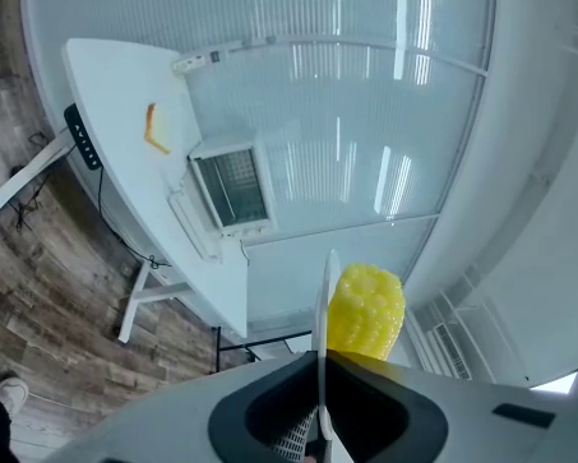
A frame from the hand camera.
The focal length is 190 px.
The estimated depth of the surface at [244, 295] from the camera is 106cm.
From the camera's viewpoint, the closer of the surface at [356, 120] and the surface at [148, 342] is the surface at [356, 120].
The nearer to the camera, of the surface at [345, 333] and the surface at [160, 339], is the surface at [345, 333].
